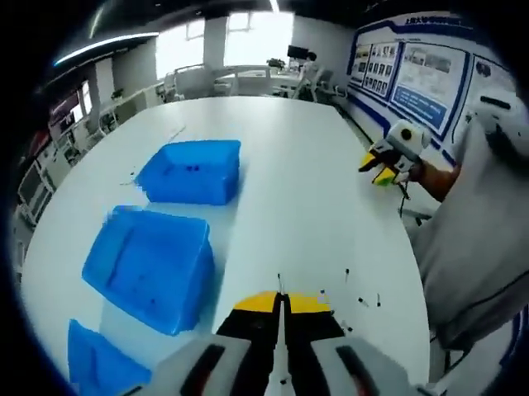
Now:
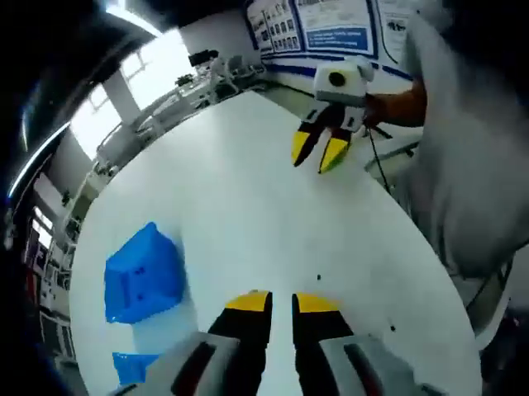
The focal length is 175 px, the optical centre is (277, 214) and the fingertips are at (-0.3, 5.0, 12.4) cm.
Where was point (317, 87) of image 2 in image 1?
[391, 133]
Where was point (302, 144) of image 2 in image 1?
[368, 161]
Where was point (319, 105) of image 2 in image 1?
[386, 145]
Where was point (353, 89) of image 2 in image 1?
[413, 146]
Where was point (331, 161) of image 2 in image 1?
[381, 177]
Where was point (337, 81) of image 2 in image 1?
[406, 136]
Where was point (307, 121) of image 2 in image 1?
[376, 150]
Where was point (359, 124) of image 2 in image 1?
[406, 170]
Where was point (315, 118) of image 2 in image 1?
[381, 151]
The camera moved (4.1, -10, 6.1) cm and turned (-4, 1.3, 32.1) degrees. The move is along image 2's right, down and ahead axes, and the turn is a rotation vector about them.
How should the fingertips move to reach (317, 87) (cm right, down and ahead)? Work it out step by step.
Match in image 1: (391, 133)
Lens distortion: too large to triangulate
Estimated depth ≈ 19.9 cm
Right of the camera ≈ 5.9 cm
Down from the camera ≈ -18.5 cm
Offset = (right, down, depth) - fingertips = (5.9, -18.5, 19.9) - (-0.3, 5.0, 12.4) = (6.2, -23.5, 7.5) cm
Between the fingers? no
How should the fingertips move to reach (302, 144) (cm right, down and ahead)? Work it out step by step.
Match in image 1: (368, 161)
Lens distortion: too large to triangulate
Estimated depth ≈ 20.3 cm
Right of the camera ≈ 3.2 cm
Down from the camera ≈ -8.7 cm
Offset = (right, down, depth) - fingertips = (3.2, -8.7, 20.3) - (-0.3, 5.0, 12.4) = (3.5, -13.7, 7.9) cm
Between the fingers? no
